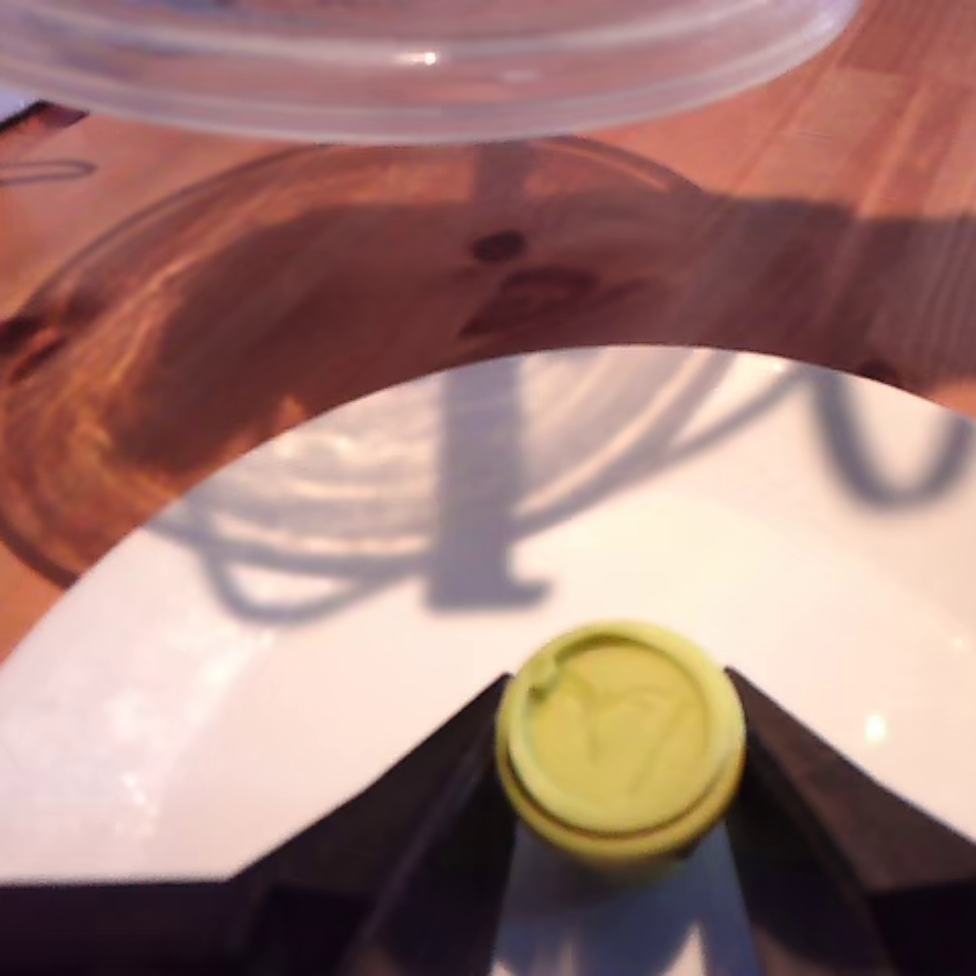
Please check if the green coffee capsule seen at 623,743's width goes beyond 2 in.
nope
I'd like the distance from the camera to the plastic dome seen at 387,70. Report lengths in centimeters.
around 12 cm
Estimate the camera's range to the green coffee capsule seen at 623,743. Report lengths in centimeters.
around 11 cm
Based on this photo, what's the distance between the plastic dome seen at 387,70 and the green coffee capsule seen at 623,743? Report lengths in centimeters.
around 9 cm
